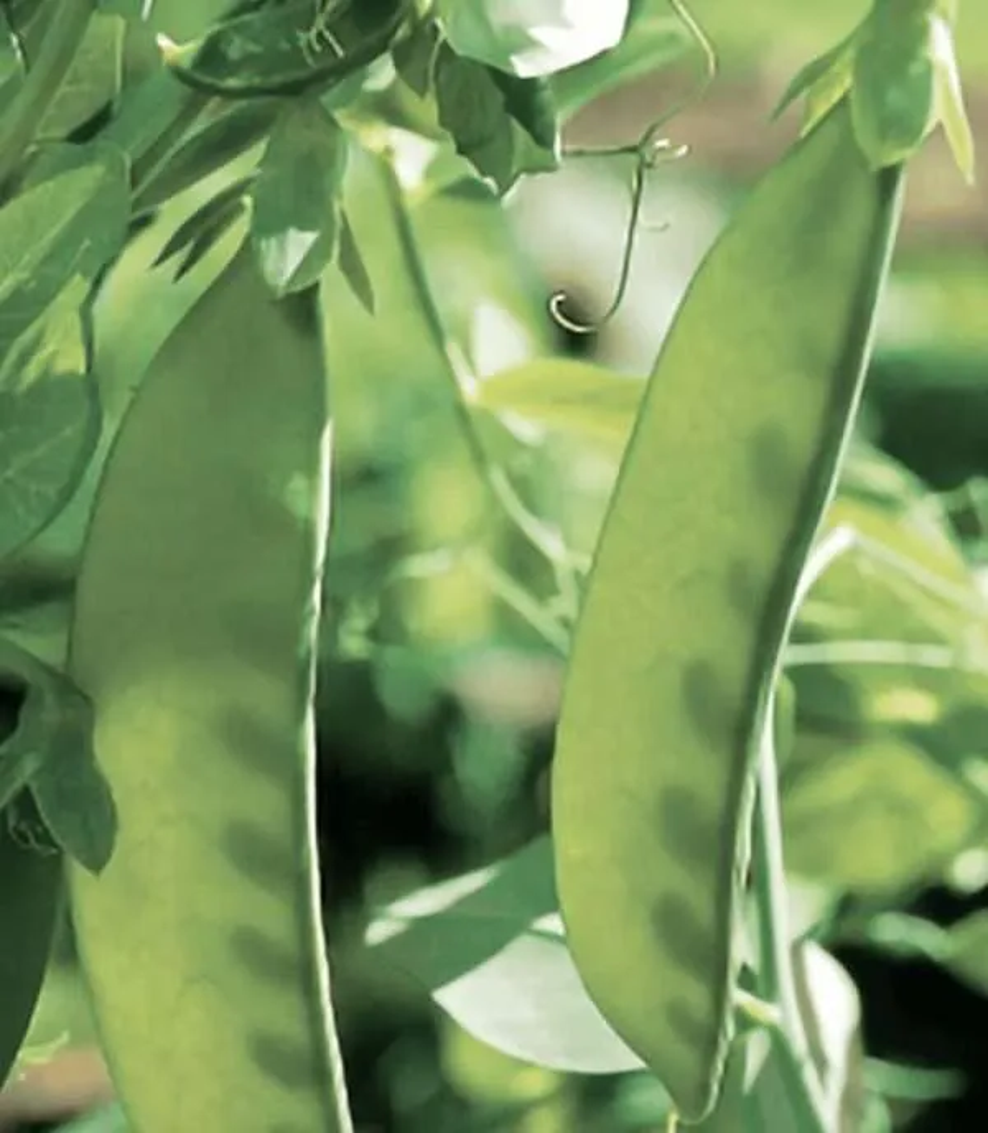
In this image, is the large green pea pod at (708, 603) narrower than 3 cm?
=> Yep
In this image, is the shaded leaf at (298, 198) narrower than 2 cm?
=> Yep
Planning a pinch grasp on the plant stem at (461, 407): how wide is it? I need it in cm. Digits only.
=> 0.3
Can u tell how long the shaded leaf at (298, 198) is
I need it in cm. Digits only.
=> 1.5
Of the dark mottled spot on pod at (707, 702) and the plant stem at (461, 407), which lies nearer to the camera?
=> dark mottled spot on pod
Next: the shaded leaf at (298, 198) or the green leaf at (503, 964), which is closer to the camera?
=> shaded leaf
